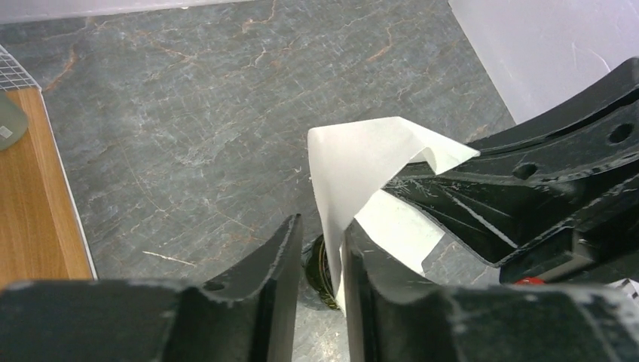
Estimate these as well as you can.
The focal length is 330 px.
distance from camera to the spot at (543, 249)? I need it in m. Approximately 0.142 m.
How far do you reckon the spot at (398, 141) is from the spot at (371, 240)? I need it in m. Approximately 0.061 m.
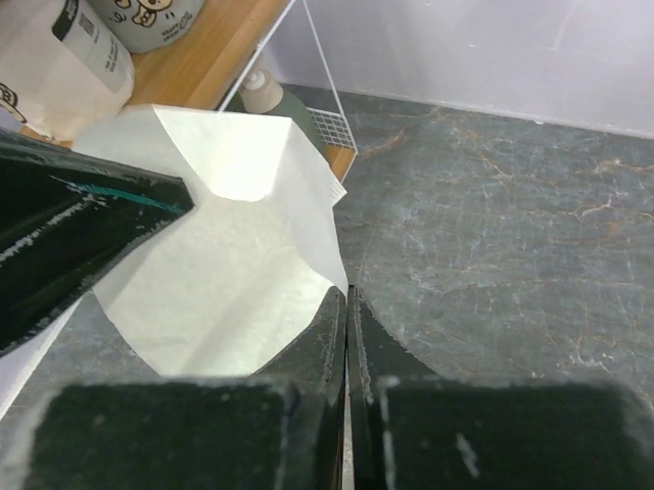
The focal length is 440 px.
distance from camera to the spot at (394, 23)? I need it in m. Approximately 0.557 m.
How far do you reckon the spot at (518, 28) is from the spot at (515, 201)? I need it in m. Approximately 0.199 m.
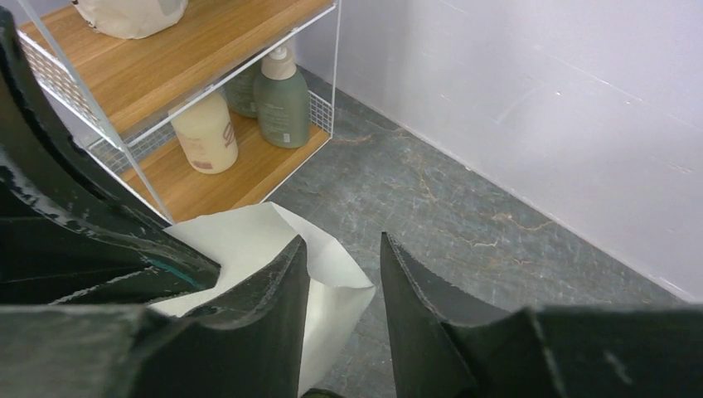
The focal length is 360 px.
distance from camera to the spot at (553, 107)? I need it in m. Approximately 0.484 m.
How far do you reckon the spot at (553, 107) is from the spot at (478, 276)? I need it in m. Approximately 0.260 m.
